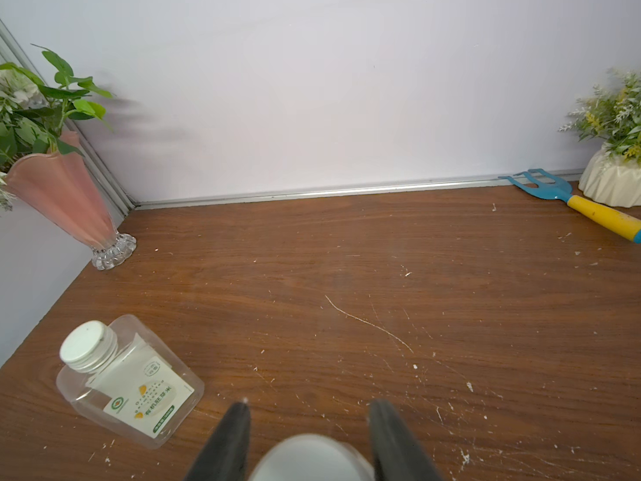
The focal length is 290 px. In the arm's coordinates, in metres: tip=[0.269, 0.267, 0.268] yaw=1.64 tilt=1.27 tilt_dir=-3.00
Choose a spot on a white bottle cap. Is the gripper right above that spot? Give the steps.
White bottle cap: pixel (90, 344)
Spot straight below the gripper: (301, 422)
Offset right in the picture ≈ -0.210 m
Offset up in the picture ≈ 0.097 m
Picture right, in the arm's axes = (cos(yaw), sin(yaw)) = (cos(1.64), sin(1.64)) = (-0.069, 0.998)
Picture up, in the arm's axes = (-sin(yaw), cos(yaw)) = (-0.998, -0.069)
Move = offset right · picture right + offset up · picture up = -0.210 · (-0.069, 0.998) + 0.097 · (-0.998, -0.069) = (-0.082, -0.216) m
Target = tip + move = (0.269, 0.267) + (-0.082, -0.216) = (0.187, 0.051) m
Length of the move = √((-0.082)² + (-0.216)²) = 0.231 m
Lined up (within 0.02 m)? 0.231 ≥ 0.02, so no
